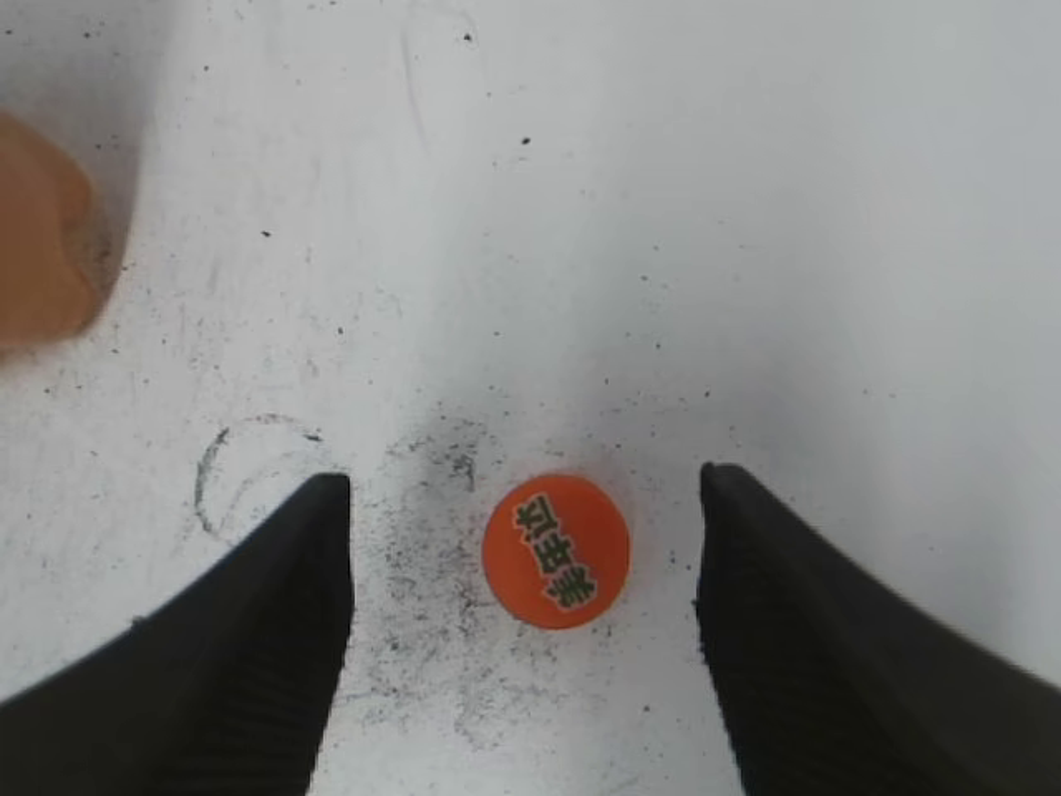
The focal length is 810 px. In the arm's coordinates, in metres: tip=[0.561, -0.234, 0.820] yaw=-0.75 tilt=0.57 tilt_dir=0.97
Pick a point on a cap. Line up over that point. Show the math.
Cap: at (556, 553)
Going straight down, the gripper lands at: (541, 524)
Error right in the image ≈ 0.003 m
Error up in the image ≈ -0.004 m
Image right, in the arm's axes = (cos(yaw), sin(yaw)) = (cos(-0.75), sin(-0.75)) = (0.732, -0.682)
Image up, in the arm's axes = (-sin(yaw), cos(yaw)) = (0.682, 0.732)
Move = error right × image right + error up × image up = 0.003 × (0.732, -0.682) + (-0.004) × (0.682, 0.732) = (-0.001, -0.005) m
New position = tip + move = (0.561, -0.234) + (-0.001, -0.005) = (0.560, -0.239) m
Length of the move = √((-0.001)² + (-0.005)²) = 0.005 m
Lined up already (within 0.02 m)? 0.005 < 0.02, so yes
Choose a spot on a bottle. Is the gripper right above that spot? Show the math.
Bottle: at (42, 249)
Going straight down, the gripper lands at: (541, 524)
Error right in the image ≈ -0.093 m
Error up in the image ≈ 0.053 m
Image right, in the arm's axes = (cos(yaw), sin(yaw)) = (cos(-0.75), sin(-0.75)) = (0.732, -0.682)
Image up, in the arm's axes = (-sin(yaw), cos(yaw)) = (0.682, 0.732)
Move = error right × image right + error up × image up = -0.093 × (0.732, -0.682) + 0.053 × (0.682, 0.732) = (-0.032, 0.102) m
New position = tip + move = (0.561, -0.234) + (-0.032, 0.102) = (0.529, -0.132) m
Length of the move = √((-0.032)² + 0.102²) = 0.107 m
Lined up (within 0.02 m)? 0.107 ≥ 0.02, so no
